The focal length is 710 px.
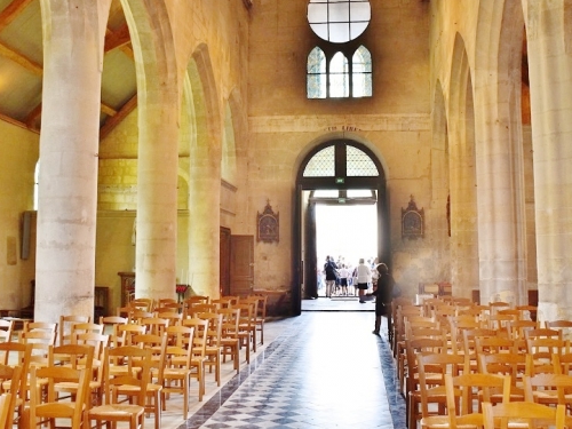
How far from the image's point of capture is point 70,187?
30.6ft

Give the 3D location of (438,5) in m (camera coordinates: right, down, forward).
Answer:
(4.04, -5.53, 18.76)

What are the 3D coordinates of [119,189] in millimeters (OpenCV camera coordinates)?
(-4833, -733, 20732)

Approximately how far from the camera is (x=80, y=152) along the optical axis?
9.44 metres

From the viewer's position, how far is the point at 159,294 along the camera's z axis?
13255mm

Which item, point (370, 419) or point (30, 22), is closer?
point (370, 419)

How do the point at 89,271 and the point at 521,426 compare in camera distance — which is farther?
the point at 89,271

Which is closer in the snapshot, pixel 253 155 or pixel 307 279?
pixel 253 155

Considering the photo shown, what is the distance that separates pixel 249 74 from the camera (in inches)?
854

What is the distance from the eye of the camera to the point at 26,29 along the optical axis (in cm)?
1538

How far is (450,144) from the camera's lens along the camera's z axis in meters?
17.7

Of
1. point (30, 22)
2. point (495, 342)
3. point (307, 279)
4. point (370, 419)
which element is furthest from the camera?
point (307, 279)

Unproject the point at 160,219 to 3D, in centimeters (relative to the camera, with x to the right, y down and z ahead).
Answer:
(-233, 8, 1329)

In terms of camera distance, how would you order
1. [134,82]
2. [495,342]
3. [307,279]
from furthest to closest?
1. [307,279]
2. [134,82]
3. [495,342]

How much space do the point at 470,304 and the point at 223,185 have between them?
31.7 feet

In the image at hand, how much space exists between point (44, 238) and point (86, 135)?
1464 millimetres

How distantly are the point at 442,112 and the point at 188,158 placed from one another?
7387mm

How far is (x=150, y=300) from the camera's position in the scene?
11361mm

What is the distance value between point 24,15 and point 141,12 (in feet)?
11.9

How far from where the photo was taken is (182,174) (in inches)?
805

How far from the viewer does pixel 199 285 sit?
17.1m

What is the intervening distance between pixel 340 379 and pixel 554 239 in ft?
10.6

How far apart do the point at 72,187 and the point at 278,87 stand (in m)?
12.9
